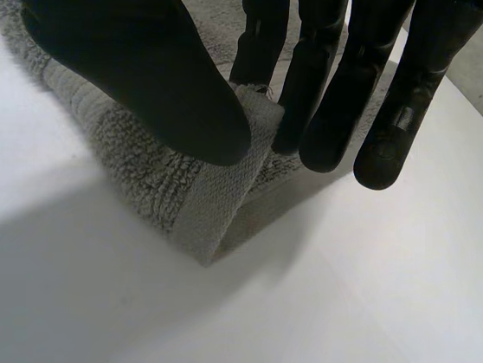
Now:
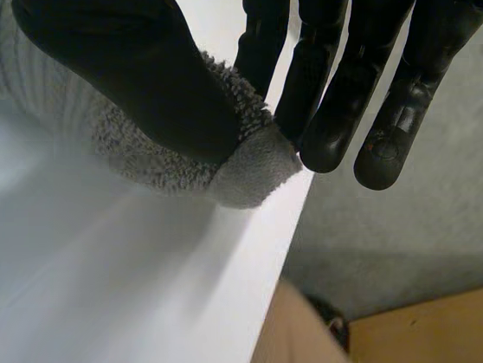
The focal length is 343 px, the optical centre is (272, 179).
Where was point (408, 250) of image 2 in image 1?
out of view
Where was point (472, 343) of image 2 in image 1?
out of view
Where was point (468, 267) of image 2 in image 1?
out of view
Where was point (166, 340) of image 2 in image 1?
out of view
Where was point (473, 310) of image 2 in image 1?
out of view
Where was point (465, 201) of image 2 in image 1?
out of view
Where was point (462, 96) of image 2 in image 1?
out of view
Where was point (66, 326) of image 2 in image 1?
out of view
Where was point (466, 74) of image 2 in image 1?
out of view
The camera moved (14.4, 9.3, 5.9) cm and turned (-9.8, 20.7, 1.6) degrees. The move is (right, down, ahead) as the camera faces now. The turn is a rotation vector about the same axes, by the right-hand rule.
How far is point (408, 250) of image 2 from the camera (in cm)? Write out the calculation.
Match in image 1: out of view, so can't triangulate
Depth: about 81.0 cm
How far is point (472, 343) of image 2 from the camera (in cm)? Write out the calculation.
Match in image 1: out of view, so can't triangulate
Depth: about 67.2 cm
